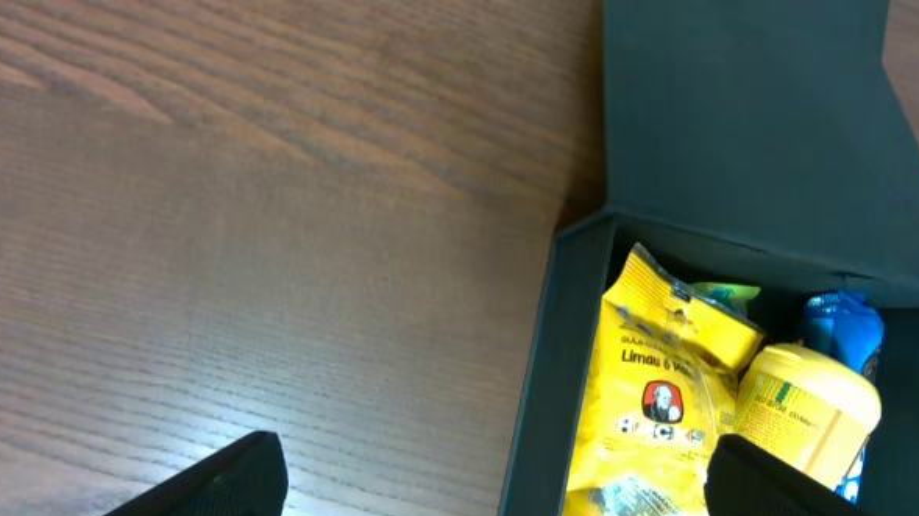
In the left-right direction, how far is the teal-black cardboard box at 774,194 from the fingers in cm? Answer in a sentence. Lining my fingers up with the teal-black cardboard box at 774,194 takes a sideways move of 13.5 centimetres right.
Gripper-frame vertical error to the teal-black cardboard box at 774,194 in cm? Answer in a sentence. In the gripper frame, the vertical correction needed to align with the teal-black cardboard box at 774,194 is 0.4 centimetres up.
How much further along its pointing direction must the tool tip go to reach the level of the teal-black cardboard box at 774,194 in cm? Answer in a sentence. The approach depth from the fingertips to the teal-black cardboard box at 774,194 is about 16.4 centimetres.
